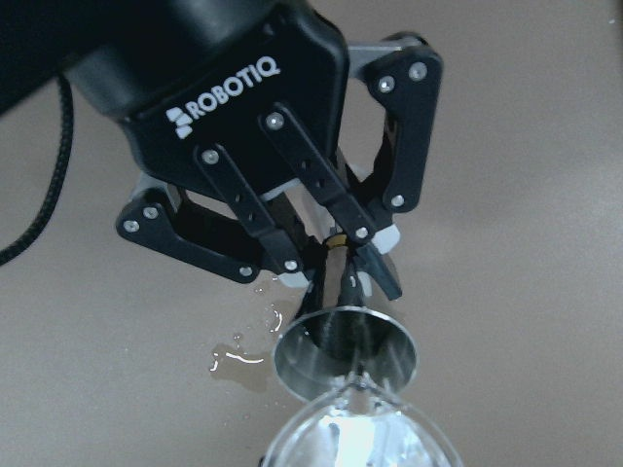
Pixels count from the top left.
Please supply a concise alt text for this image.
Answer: Robotic gripper above an open vessel beside spilled liquid
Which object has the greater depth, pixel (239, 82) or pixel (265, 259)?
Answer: pixel (265, 259)
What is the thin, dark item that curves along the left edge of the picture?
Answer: It is a black cable.
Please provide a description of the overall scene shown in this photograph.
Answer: A black robotic gripper extends over a plain, light brownish-grey surface, with its fingers close to the rim of a round, open vessel. A clear, shiny object appears at the bottom edge of the view. Small puddles and drops of liquid lie on the surface nearby.
